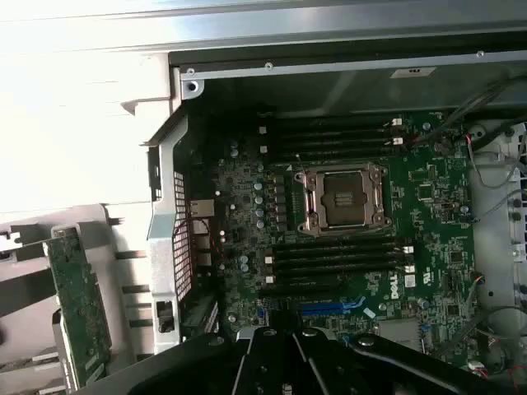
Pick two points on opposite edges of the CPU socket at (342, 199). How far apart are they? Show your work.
Actual size ≈ 8.2 cm
Opposite edges: (305, 202), (381, 197)
Apparent size = sqrt((381 - 305)^2 + (202 - 197)^2) = 76 px
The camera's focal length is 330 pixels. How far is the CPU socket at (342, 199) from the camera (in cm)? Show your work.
Depth = focal length * actual size / apparent size = 330 * 8.2 / 76 = 35.6 cm
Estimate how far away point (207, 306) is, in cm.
29.4
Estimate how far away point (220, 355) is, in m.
0.094
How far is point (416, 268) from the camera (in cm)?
35.6
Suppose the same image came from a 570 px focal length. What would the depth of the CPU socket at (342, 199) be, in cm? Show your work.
Depth = focal length * actual size / apparent size = 570 * 8.2 / 76 = 61.5 cm
